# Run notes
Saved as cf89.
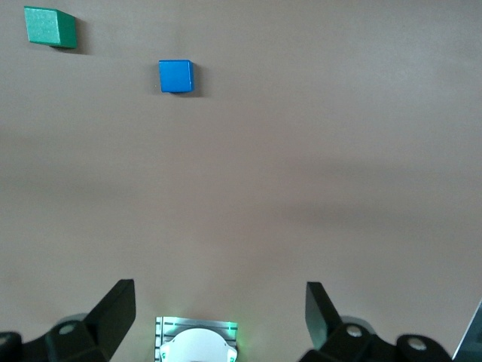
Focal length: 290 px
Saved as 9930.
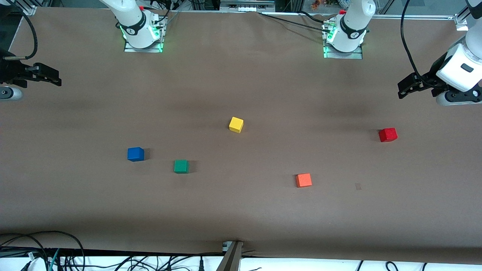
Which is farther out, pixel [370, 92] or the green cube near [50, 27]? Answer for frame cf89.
That's pixel [370, 92].

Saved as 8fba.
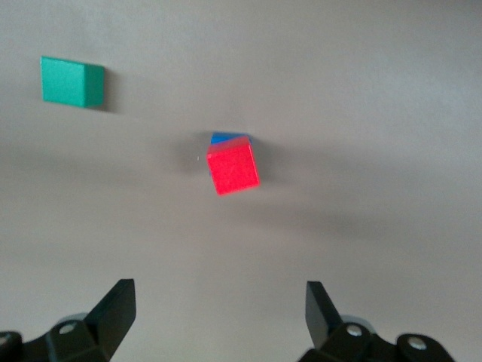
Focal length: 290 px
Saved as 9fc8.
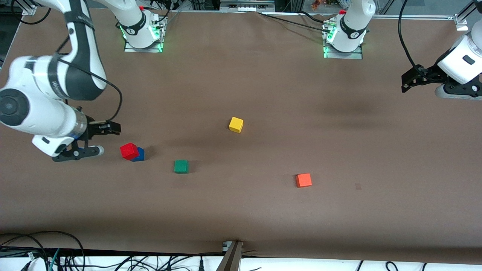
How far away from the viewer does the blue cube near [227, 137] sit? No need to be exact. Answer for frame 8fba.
About 379 millimetres from the camera.

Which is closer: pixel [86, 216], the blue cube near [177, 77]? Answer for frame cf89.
The blue cube near [177, 77] is nearer the lens.

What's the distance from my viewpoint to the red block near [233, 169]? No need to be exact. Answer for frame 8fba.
Roughly 321 millimetres.

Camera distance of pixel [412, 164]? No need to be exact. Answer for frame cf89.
584 millimetres.

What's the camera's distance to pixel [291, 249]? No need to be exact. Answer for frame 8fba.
461 millimetres from the camera.

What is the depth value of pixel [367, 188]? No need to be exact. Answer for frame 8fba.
431 millimetres from the camera.

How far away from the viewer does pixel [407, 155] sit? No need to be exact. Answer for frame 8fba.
Looks like 417 millimetres.

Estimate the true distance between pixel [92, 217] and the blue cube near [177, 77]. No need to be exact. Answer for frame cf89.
Looks like 342 millimetres.

